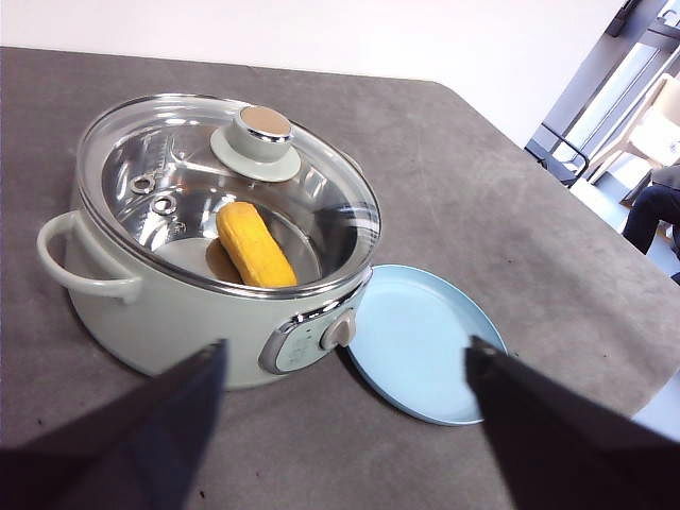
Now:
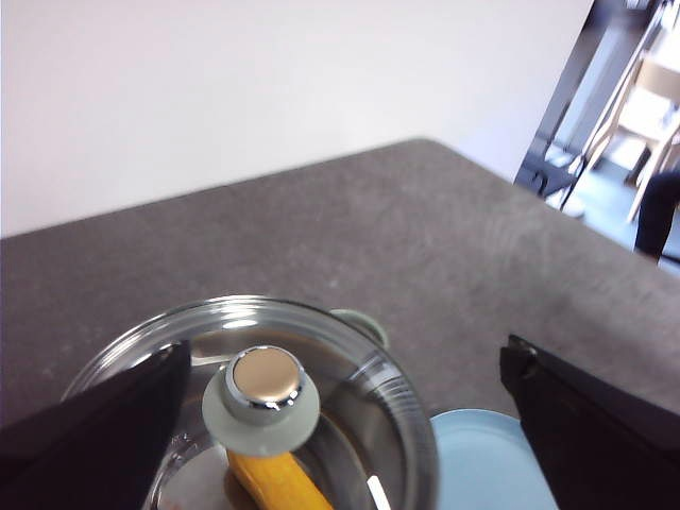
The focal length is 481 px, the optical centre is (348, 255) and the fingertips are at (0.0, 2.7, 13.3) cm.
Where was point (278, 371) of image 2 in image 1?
[274, 125]
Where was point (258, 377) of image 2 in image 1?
[259, 122]
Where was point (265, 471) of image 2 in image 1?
[243, 229]
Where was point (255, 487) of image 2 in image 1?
[234, 240]
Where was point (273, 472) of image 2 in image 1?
[250, 232]
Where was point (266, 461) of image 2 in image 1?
[244, 219]
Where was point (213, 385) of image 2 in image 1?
[221, 128]
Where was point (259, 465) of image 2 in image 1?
[239, 222]
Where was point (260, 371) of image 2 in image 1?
[261, 119]
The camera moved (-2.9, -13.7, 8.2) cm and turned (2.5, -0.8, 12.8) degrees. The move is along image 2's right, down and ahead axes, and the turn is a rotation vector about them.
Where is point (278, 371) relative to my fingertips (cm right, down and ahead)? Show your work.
Same point in image 1: (274, 125)
Lens distortion: small
Corrected for the turn = (274, 125) rotated by (-2.5, 0.8, -12.8) degrees = (257, 166)
Parallax in y = 166 - 371 = -205 px
Pixels from centre = 166 - 255 = -89 px
Depth = (focal length · move down - pixels from centre · move ahead) / parallax = (481 · (-13.7) - (-89) · 8.2) / (-205) = (-6589.7 - (-729.8)) / (-205) = -5859.9 / (-205) = 28.6 cm
Right of the camera = (x - centre x) · depth / focal length = (278 - 348) · 28.6 / 481 = -4.2 cm
Down from the camera = (y - centre y) · depth / focal length = (371 - 255) · 28.6 / 481 = 6.9 cm
Offset = (right, down, depth) - fingertips = (-4.2, 6.9, 28.6) - (0.0, 2.7, 13.3) = (-4.2, 4.2, 15.3) cm
Between the fingers? no
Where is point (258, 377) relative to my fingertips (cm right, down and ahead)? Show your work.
Same point in image 1: (259, 122)
Lens distortion: small
Corrected for the turn = (259, 122) rotated by (-2.5, 0.8, -12.8) degrees = (242, 166)
Parallax in y = 166 - 377 = -211 px
Pixels from centre = 166 - 255 = -89 px
Depth = (focal length · move down - pixels from centre · move ahead) / parallax = (481 · (-13.7) - (-89) · 8.2) / (-211) = (-6589.7 - (-729.8)) / (-211) = -5859.9 / (-211) = 27.8 cm
Right of the camera = (x - centre x) · depth / focal length = (258 - 348) · 27.8 / 481 = -5.2 cm
Down from the camera = (y - centre y) · depth / focal length = (377 - 255) · 27.8 / 481 = 7.1 cm
Offset = (right, down, depth) - fingertips = (-5.2, 7.1, 27.8) - (0.0, 2.7, 13.3) = (-5.2, 4.4, 14.5) cm
Between the fingers? no
